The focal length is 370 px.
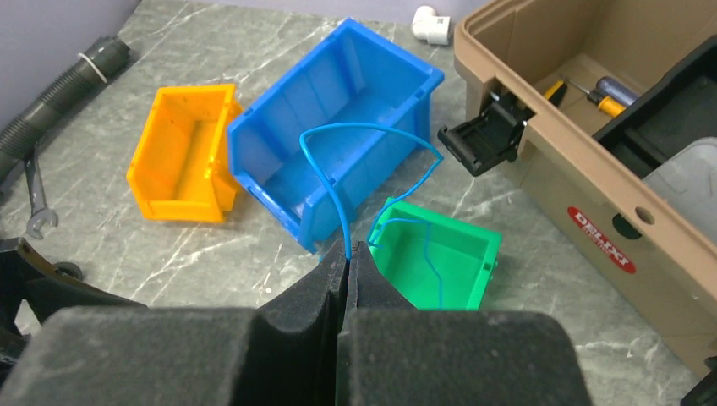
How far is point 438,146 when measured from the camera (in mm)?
484

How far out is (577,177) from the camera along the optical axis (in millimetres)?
272

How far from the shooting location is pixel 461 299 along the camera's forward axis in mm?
407

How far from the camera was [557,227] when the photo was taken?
0.412 m

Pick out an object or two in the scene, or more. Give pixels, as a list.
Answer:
- green bin (473,288)
- single blue cable (372,127)

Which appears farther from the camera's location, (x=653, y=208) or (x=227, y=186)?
(x=227, y=186)

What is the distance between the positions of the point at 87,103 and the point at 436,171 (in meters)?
0.624

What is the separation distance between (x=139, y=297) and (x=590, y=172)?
53.3 centimetres

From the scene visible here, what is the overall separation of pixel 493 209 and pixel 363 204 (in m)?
0.160

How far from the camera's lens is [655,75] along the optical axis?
415mm

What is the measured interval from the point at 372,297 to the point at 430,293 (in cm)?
34.8

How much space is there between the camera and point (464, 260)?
1.385 feet

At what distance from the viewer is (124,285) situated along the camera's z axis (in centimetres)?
49.4

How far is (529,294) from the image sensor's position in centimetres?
39.9

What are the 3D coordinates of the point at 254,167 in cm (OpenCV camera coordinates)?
(-14.3, -4.5, 47.7)

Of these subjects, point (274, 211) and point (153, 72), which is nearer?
point (274, 211)

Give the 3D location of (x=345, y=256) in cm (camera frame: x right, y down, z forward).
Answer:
(-0.6, 1.8, 12.1)

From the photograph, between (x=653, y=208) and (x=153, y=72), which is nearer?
(x=653, y=208)
